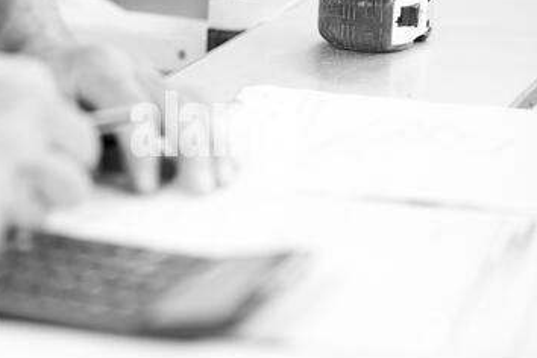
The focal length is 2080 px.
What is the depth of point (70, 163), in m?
1.112
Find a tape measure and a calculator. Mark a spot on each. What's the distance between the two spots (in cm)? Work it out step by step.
Tape measure: pixel (375, 12), depth ≈ 145.9 cm
Calculator: pixel (123, 285), depth ≈ 102.3 cm
Offset across the image ≈ 22.7 cm
Depth offset = 145.9 - 102.3 = 43.6 cm
Straight-line distance = √(offset across the image² + depth offset²) = √(22.7² + 43.6²) = 49.2 cm
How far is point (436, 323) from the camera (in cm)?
101.1
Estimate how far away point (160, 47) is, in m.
1.676
